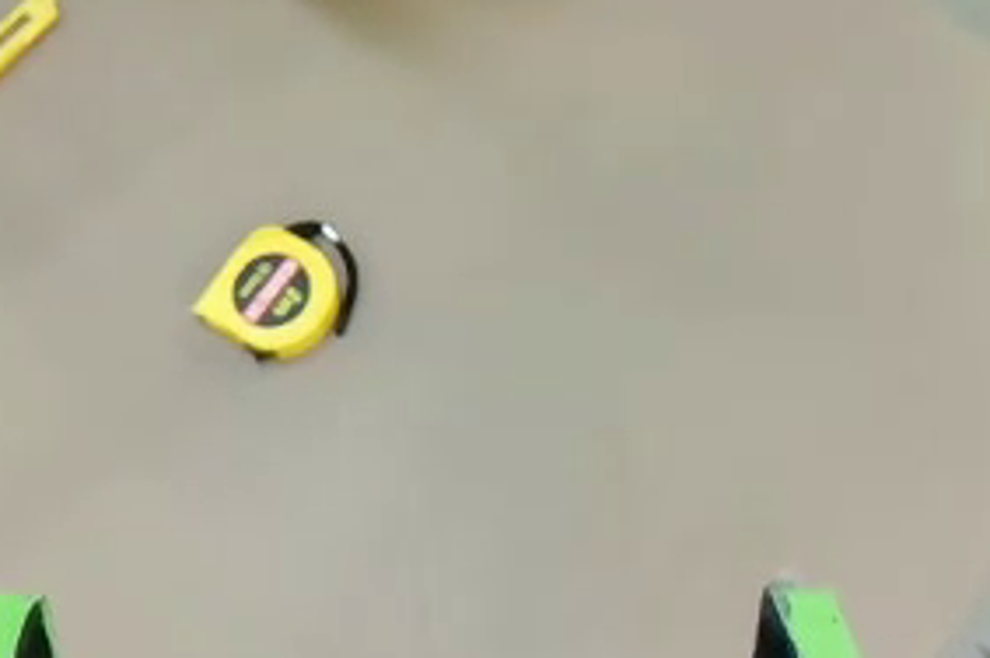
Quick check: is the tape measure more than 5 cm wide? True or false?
True.
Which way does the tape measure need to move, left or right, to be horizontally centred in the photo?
Right.
